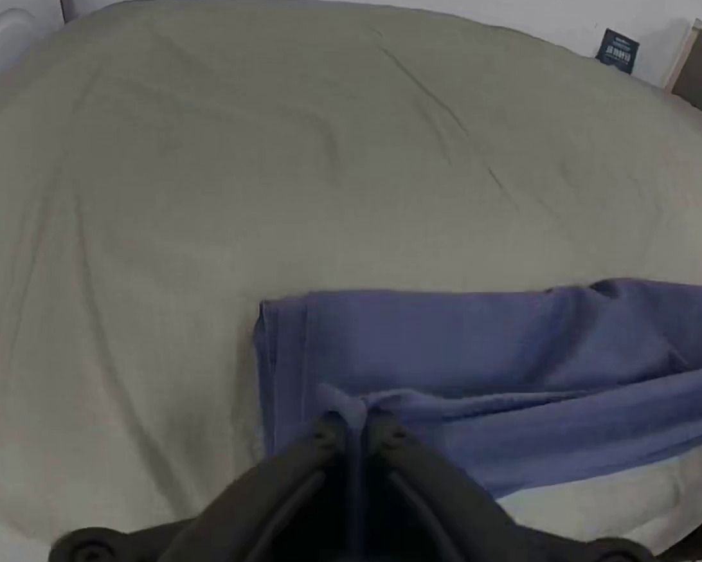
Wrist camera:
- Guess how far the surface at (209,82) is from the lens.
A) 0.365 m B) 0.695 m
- A
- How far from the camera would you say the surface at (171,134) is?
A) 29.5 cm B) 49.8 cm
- A
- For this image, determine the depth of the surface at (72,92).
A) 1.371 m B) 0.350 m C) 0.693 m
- B
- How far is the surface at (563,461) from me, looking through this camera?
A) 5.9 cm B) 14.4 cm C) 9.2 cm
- B
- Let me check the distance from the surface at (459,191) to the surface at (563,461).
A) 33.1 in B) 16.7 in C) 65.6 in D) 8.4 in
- D
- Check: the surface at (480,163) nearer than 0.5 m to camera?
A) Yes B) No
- A
